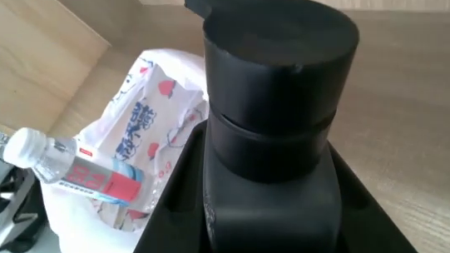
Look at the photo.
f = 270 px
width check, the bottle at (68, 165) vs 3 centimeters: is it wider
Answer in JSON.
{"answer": true}
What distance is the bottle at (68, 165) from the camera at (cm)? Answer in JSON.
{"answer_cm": 29.6}
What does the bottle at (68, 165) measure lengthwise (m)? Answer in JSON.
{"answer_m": 0.174}
